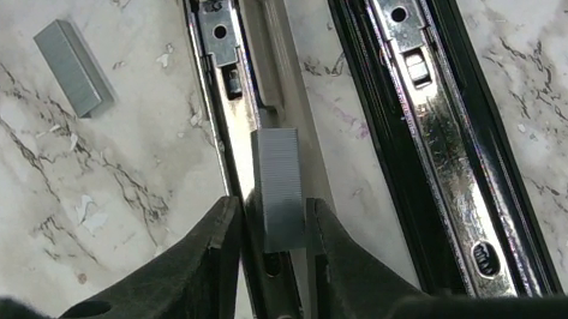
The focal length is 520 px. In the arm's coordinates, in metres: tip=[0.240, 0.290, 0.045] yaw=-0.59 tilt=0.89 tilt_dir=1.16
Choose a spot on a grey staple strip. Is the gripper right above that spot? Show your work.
Grey staple strip: pixel (275, 142)
Spot straight below the gripper: (276, 207)
Gap right in the image ≈ 0.001 m
Gap up in the image ≈ 0.020 m
Image right, in the arm's axes = (cos(yaw), sin(yaw)) = (cos(-0.59), sin(-0.59)) = (0.831, -0.556)
Image up, in the arm's axes = (-sin(yaw), cos(yaw)) = (0.556, 0.831)
Move = gap right × image right + gap up × image up = 0.001 × (0.831, -0.556) + 0.020 × (0.556, 0.831) = (0.012, 0.016) m
New position = tip + move = (0.240, 0.290) + (0.012, 0.016) = (0.252, 0.306) m
Distance to move = √(0.012² + 0.016²) = 0.02000 m
Lined up (within 0.02 m)? 0.02000 ≥ 0.02, so no
